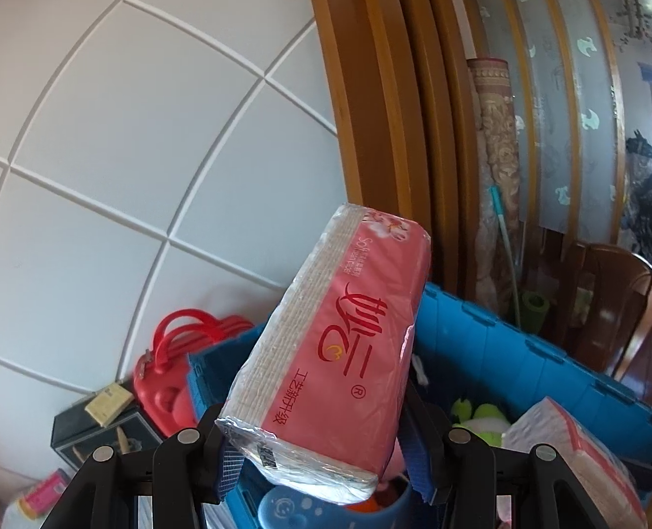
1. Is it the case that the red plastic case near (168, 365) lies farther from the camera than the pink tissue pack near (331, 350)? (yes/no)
Yes.
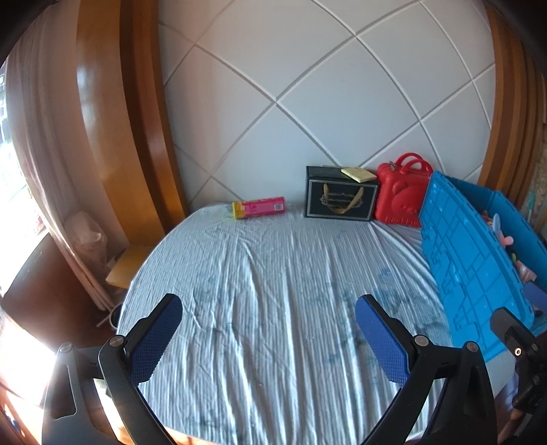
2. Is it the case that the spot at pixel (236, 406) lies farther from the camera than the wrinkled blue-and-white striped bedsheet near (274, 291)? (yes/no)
No.
